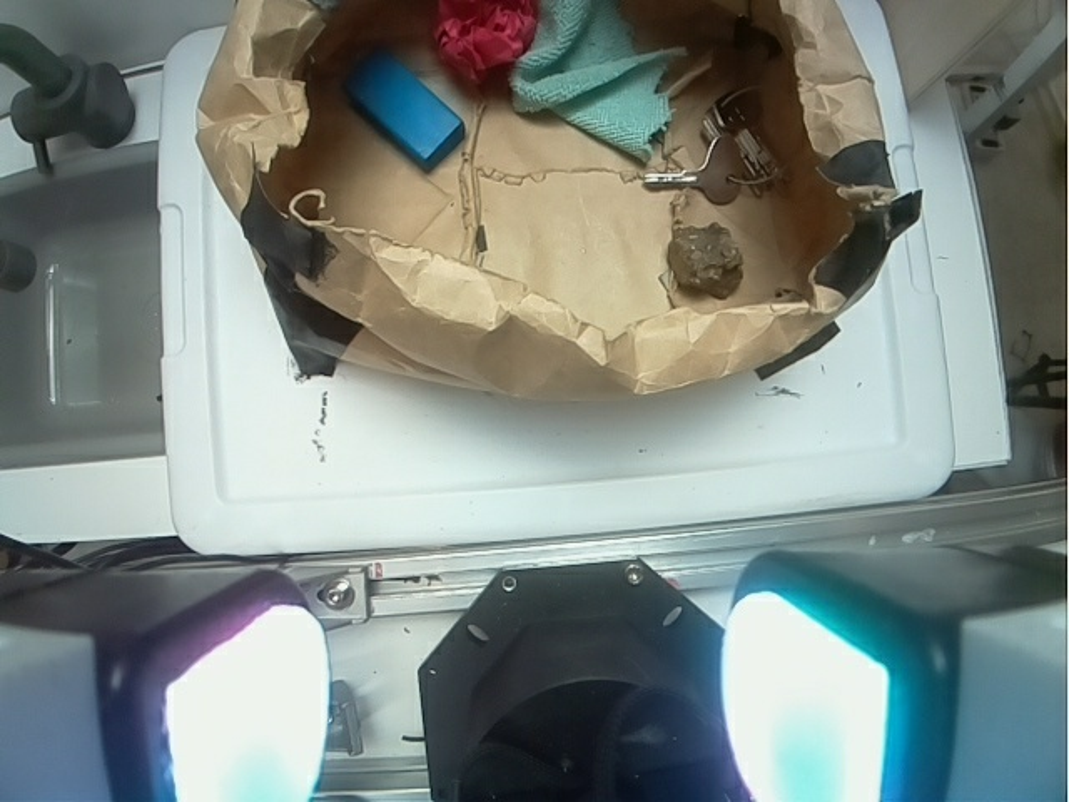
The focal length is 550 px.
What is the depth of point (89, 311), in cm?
30.5
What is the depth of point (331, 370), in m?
0.289
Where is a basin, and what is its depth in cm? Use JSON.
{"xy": [84, 318], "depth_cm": 30.5}
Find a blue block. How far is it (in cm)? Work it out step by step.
Location: (406, 107)
Endpoints: (381, 132), (425, 86)
Size in the image = √((425 − 381)² + (132 − 86)²) = 64 px
Actual size ≈ 3.3 cm
Depth = focal length × actual size ÷ size in the image = 550 × 3.3 ÷ 64 = 28.4 cm
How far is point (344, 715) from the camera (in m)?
0.271
